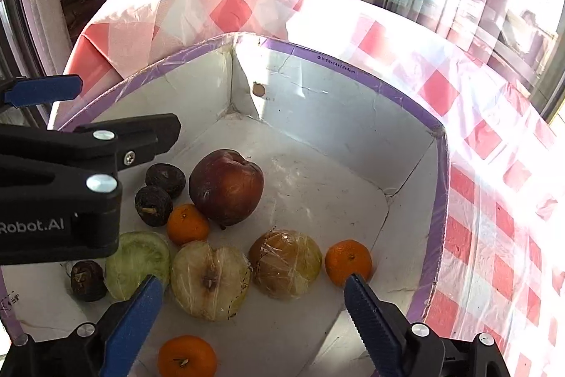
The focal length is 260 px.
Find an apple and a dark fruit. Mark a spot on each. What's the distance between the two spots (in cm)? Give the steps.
Apple: pixel (226, 184), depth ≈ 20.3 cm
Dark fruit: pixel (152, 201), depth ≈ 21.9 cm
Difference in the image plane ≈ 7.1 cm
Depth difference = 21.9 − 20.3 = 1.6 cm
Straight-line distance = √(difference in the image plane² + depth difference²) = √(7.1² + 1.6²) = 7.3 cm
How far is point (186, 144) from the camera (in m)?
0.293
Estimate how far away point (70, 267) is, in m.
0.208
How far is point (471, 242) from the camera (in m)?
0.245
